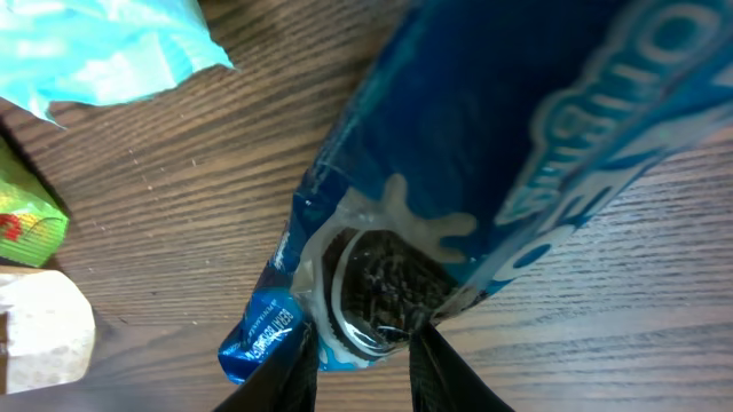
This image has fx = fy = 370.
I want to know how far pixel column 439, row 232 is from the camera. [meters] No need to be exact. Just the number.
0.08
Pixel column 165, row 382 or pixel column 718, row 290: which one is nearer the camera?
pixel column 718, row 290
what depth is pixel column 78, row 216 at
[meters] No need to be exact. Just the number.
0.16
